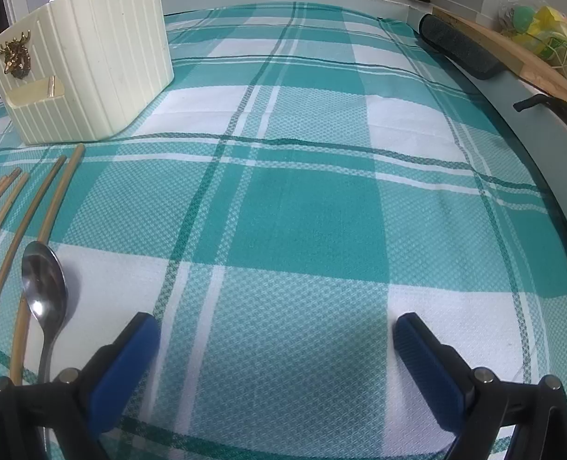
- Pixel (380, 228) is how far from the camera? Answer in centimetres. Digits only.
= 14.0
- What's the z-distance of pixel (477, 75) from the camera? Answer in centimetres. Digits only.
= 23.7
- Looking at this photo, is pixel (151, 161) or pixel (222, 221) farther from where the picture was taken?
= pixel (151, 161)
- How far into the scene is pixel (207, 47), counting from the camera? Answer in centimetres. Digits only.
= 31.2
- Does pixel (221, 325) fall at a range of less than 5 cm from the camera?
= nope
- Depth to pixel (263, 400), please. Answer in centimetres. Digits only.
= 9.2
